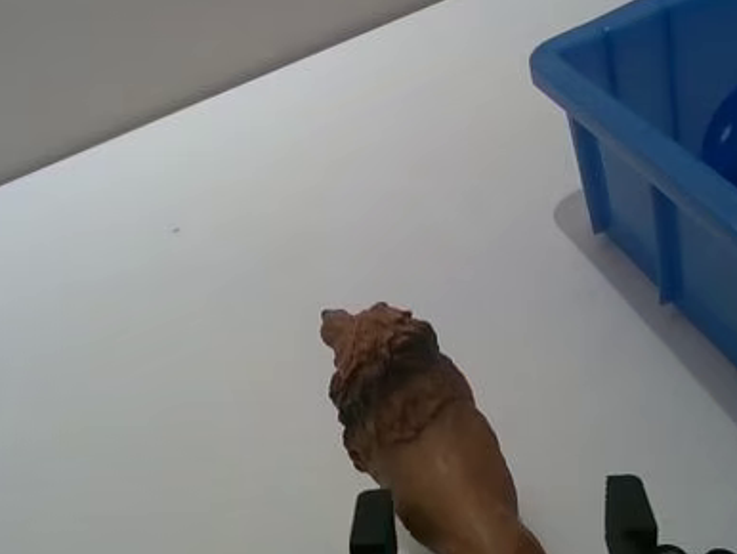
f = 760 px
Tell me the distance between the camera and point (625, 216). Give it in meters.
Maybe 0.242 m.

Find a white table. Give the pixel, then the depth in meters.
(96, 388), 0.296 m

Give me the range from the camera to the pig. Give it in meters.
I'd need a view that shows the pig, and this one doesn't.

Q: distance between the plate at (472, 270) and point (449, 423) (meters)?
I don't see any plate in this image.

Please tell me the depth of point (701, 358) as seen from the camera. Give it in meters.
Point (701, 358) sits about 0.216 m away.

Figure out whether point (665, 327) or the brown lion doll is nearer the camera.
The brown lion doll is nearer.

